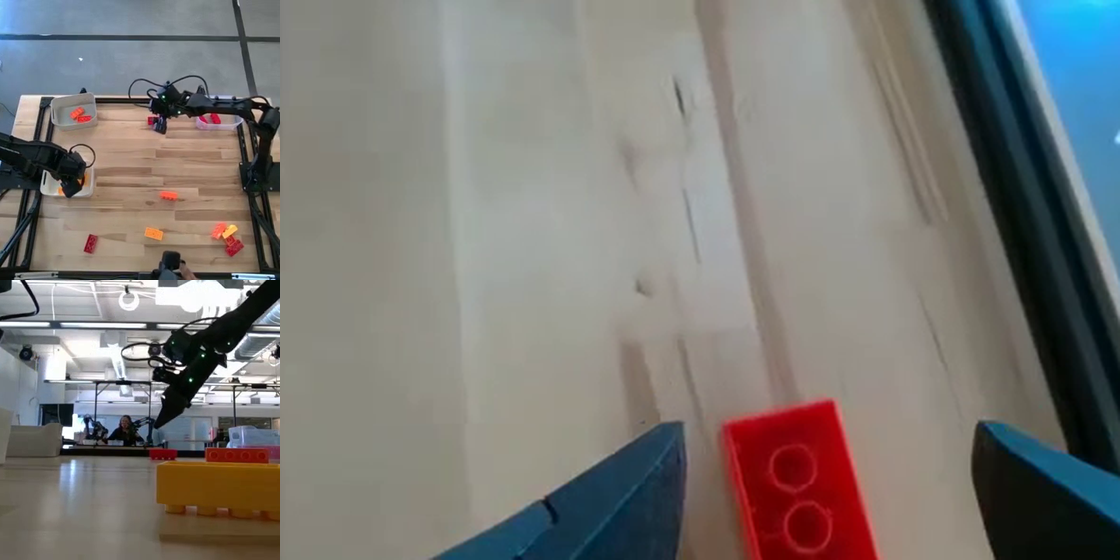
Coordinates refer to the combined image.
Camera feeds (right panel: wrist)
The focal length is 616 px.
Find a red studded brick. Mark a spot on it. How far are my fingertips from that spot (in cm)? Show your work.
Where the fingertips would meet: at (837, 448), depth: about 10.9 cm
Red studded brick: at (808, 536), depth: about 15.9 cm
Forward = object depth - fingertip depth = 15.9 - 10.9 = 5.0 cm
Right of the fingertips: about -0.3 cm
Down from the fingertips: about 3.2 cm
Distance = sqrt(forward^2 + right^2 + down^2) = sqrt(5.0^2 + (-0.3)^2 + 3.2^2) = 5.9 cm
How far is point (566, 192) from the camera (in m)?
0.197
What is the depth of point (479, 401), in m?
0.172
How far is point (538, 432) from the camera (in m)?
0.173
